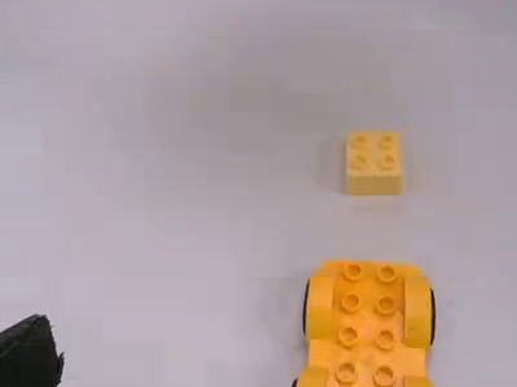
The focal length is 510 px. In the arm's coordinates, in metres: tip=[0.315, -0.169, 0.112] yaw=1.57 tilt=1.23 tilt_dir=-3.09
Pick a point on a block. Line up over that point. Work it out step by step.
Block: pixel (374, 163)
Where the gripper would land: below the picture
Offset right in the picture ≈ 0.025 m
Offset up in the picture ≈ 0.163 m
Picture right, in the arm's axes = (cos(yaw), sin(yaw)) = (cos(1.57), sin(1.57)) = (0.001, 1.000)
Picture up, in the arm's axes = (-sin(yaw), cos(yaw)) = (-1.000, 0.001)
Move = offset right * picture right + offset up * picture up = 0.025 * (0.001, 1.000) + 0.163 * (-1.000, 0.001) = (-0.163, 0.025) m
Goal = tip + move = (0.315, -0.169) + (-0.163, 0.025) = (0.152, -0.144) m
Length of the move = sqrt((-0.163)^2 + 0.025^2) = 0.165 m
Lined up before moving (within 0.02 m)? 0.165 >= 0.02, so no
